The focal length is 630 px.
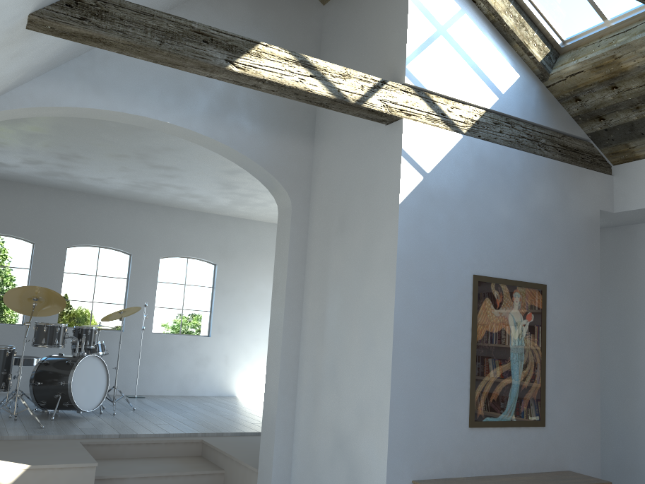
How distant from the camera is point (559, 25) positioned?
4.85 meters

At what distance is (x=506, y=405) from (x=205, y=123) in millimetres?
3091

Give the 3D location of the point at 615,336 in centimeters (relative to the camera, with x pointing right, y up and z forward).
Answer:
(266, -86, 573)

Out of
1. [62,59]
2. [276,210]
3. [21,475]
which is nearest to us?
[62,59]

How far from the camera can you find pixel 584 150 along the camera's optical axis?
5217 millimetres

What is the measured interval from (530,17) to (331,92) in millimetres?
1922

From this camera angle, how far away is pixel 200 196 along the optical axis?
905cm

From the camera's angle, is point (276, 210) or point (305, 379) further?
point (276, 210)

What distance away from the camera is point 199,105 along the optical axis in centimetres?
490

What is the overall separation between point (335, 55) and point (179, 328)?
606 centimetres

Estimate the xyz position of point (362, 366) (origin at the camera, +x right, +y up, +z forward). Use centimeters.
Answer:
(27, -86, 432)

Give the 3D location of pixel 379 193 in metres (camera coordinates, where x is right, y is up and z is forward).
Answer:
(0.40, 0.34, 4.41)

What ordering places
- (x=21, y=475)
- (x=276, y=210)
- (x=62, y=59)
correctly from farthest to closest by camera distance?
(x=276, y=210)
(x=21, y=475)
(x=62, y=59)

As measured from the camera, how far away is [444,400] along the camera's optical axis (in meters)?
4.21

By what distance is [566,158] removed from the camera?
5092 mm

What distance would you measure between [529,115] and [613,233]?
5.68ft

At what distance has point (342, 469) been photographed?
14.3 feet

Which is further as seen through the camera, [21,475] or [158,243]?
[158,243]

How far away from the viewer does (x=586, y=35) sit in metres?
4.75

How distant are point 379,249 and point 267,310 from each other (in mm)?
6564

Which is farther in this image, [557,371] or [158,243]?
[158,243]

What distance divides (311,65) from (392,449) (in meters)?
2.48

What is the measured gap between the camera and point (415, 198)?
4.26 m
